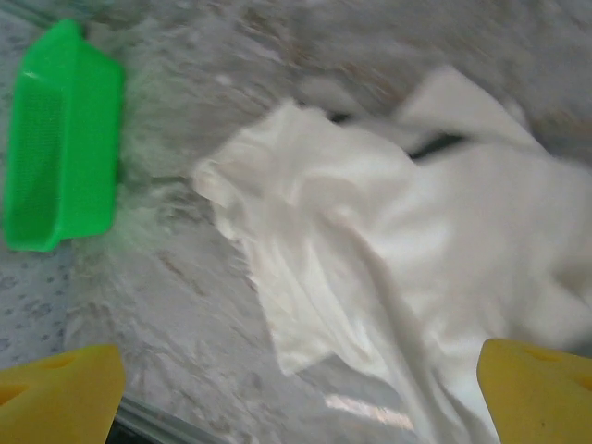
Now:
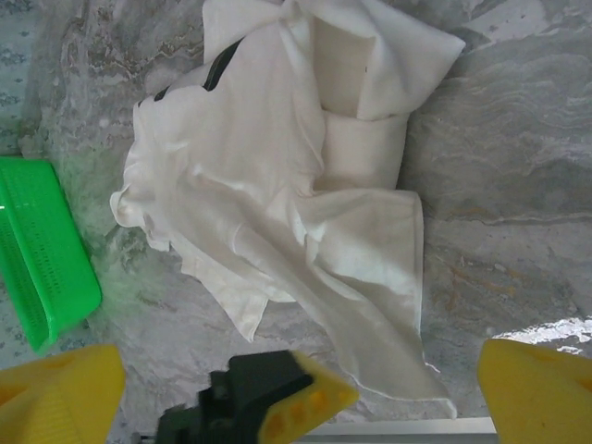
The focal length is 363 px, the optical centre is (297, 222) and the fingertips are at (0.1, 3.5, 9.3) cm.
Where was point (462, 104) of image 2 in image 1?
out of view
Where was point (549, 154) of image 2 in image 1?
out of view
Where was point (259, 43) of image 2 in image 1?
[495, 160]
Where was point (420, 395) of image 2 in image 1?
out of view
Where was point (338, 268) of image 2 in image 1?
[449, 385]
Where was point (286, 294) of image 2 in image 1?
[370, 368]
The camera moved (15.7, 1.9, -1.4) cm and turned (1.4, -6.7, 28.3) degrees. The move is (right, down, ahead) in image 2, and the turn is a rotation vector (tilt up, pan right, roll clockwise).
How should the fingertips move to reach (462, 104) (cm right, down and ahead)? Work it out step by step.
In image 1: out of view, so can't triangulate
Depth by eye ≈ 19.9 cm
Right of the camera ≈ 9.2 cm
Down from the camera ≈ -6.6 cm
Offset = (right, down, depth) - fingertips = (9.2, -6.6, 19.9) - (0.1, 3.5, 9.3) = (9.1, -10.1, 10.6) cm
Between the fingers? no
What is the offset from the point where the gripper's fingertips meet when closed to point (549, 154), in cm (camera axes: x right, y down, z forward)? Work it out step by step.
In image 1: out of view, so can't triangulate
Depth by eye ≈ 17.8 cm
Right of the camera ≈ 12.6 cm
Down from the camera ≈ -3.4 cm
Offset = (right, down, depth) - fingertips = (12.6, -3.4, 17.8) - (0.1, 3.5, 9.3) = (12.5, -6.9, 8.5) cm
Between the fingers? no
